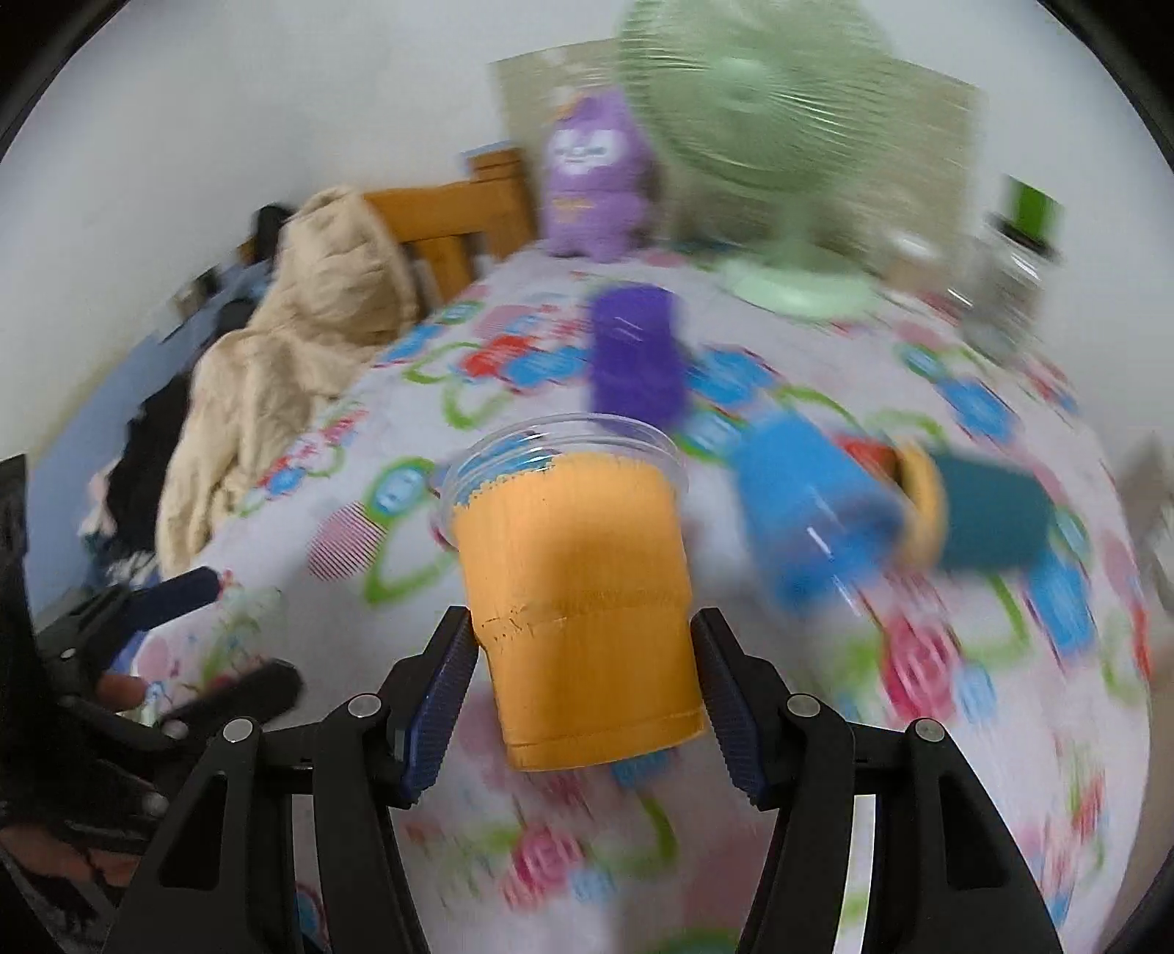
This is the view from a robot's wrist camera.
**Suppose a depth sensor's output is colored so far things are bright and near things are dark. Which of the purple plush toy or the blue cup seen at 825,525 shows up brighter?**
the purple plush toy

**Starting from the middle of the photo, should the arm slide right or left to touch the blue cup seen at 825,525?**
right

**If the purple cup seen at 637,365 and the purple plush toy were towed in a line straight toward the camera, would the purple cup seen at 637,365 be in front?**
yes

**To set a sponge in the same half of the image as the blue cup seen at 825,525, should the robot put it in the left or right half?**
right

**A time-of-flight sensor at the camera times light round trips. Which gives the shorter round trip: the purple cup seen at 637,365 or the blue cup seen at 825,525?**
the blue cup

